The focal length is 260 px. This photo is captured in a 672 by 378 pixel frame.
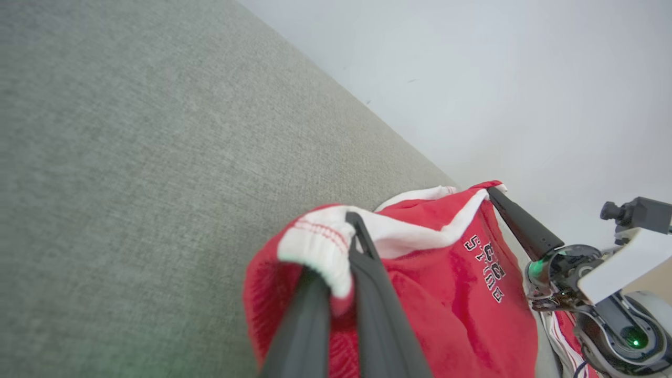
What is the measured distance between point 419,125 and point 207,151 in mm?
568

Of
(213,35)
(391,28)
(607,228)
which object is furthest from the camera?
(607,228)

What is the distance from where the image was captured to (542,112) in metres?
0.562

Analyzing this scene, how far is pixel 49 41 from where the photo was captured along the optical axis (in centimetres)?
9.4

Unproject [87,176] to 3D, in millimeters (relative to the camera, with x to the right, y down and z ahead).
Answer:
(-81, -2, 83)

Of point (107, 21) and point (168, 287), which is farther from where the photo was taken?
point (107, 21)

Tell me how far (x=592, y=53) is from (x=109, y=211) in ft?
2.410

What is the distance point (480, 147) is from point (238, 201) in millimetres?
686

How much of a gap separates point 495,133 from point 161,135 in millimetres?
696

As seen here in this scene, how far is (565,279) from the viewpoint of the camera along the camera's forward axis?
0.627 feet

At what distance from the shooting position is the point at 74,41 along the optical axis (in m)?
0.101

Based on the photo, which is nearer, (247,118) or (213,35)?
(247,118)

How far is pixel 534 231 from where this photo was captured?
8.92 inches

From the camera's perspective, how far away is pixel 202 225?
100mm

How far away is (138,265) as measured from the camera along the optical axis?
8.1cm

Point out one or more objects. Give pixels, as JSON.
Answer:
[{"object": "garment", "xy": [446, 284]}]

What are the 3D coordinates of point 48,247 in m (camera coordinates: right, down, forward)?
(-0.080, 0.018, 0.069)

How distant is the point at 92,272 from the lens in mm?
73
